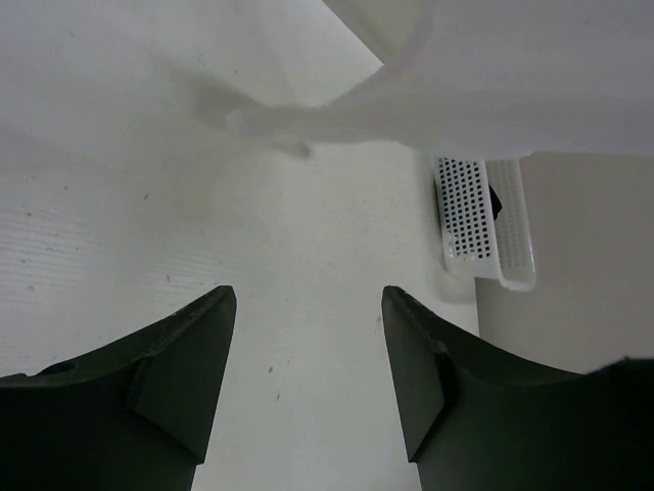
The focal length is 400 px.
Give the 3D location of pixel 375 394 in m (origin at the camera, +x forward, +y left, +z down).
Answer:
(0.496, -0.070, 0.178)

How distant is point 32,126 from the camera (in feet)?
0.834

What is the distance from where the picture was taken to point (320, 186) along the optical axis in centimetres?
47.5

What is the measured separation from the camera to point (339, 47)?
0.565 m

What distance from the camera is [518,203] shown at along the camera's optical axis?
33.01 inches

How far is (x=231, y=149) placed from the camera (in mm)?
380

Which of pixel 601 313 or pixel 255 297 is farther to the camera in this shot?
pixel 601 313

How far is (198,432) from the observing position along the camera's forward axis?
10.8 centimetres

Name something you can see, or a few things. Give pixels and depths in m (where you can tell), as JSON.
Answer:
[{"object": "basket", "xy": [480, 219], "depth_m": 0.651}, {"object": "white garment", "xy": [491, 83]}]

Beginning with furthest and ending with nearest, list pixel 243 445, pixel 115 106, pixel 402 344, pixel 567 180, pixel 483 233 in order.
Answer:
pixel 567 180, pixel 483 233, pixel 243 445, pixel 115 106, pixel 402 344

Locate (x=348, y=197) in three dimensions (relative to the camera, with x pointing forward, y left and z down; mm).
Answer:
(519, -38, -69)

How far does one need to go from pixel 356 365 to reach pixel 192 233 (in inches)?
10.08

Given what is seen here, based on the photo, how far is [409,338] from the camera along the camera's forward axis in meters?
0.105

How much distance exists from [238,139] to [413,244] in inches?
13.93

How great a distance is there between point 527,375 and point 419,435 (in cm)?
4.1

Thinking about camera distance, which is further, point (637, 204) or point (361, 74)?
point (637, 204)

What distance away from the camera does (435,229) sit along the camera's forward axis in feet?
2.351

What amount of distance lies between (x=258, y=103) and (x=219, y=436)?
319 millimetres
